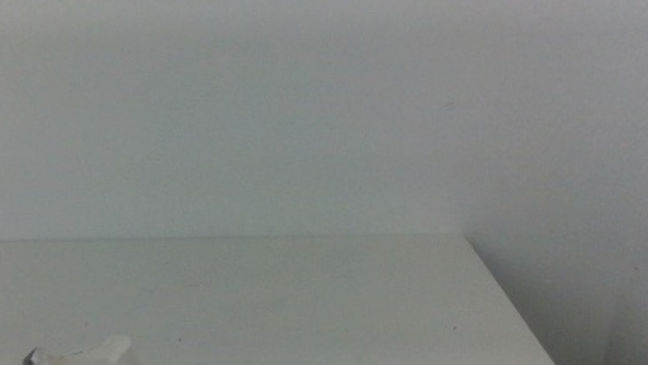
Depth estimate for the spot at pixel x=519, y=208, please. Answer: Roughly 27.0 inches from the viewpoint.
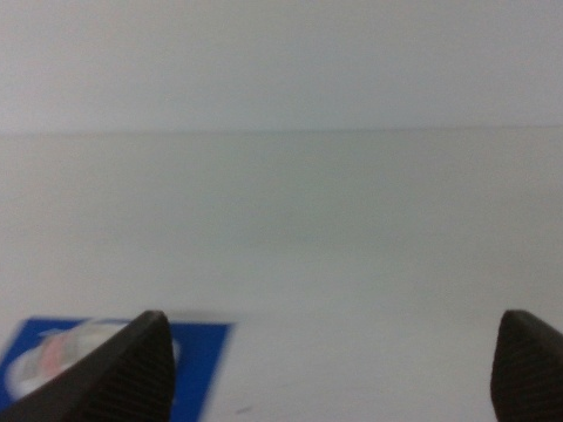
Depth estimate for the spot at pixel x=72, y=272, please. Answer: Roughly 21.4 inches from the viewpoint.
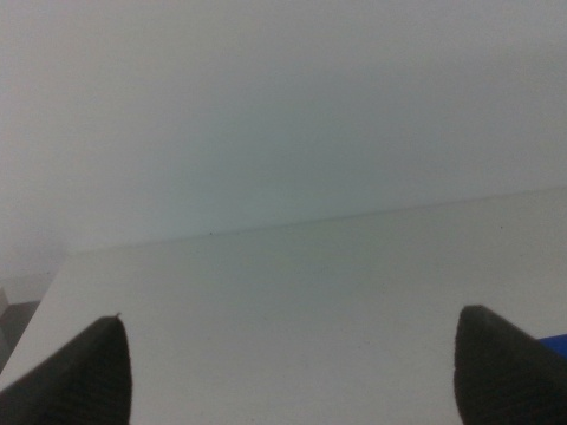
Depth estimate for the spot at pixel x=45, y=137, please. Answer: Roughly 23.4 inches from the viewpoint.
